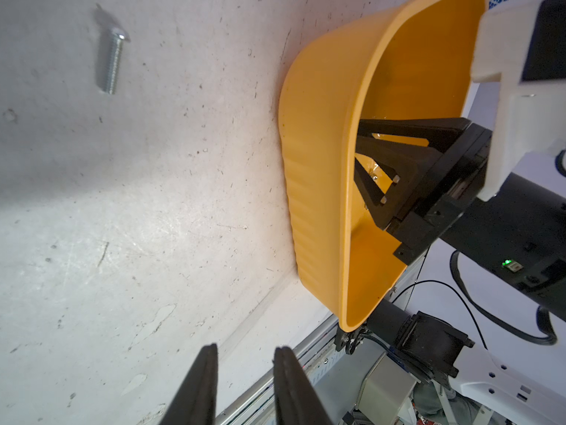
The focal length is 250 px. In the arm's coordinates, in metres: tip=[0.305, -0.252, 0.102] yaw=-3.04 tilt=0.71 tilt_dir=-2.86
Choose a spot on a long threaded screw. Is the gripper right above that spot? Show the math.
Long threaded screw: pixel (118, 36)
Where the gripper would land: (162, 267)
Error right in the image ≈ -0.011 m
Error up in the image ≈ 0.110 m
Image right, in the arm's axes = (cos(yaw), sin(yaw)) = (cos(-3.04), sin(-3.04)) = (-0.995, -0.101)
Image up, in the arm's axes = (-sin(yaw), cos(yaw)) = (0.101, -0.995)
Move = error right * image right + error up * image up = -0.011 * (-0.995, -0.101) + 0.110 * (0.101, -0.995) = (0.022, -0.108) m
Goal = tip + move = (0.305, -0.252) + (0.022, -0.108) = (0.327, -0.360) m
Length of the move = sqrt(0.022^2 + (-0.108)^2) = 0.110 m
Lined up (within 0.02 m)? 0.110 >= 0.02, so no
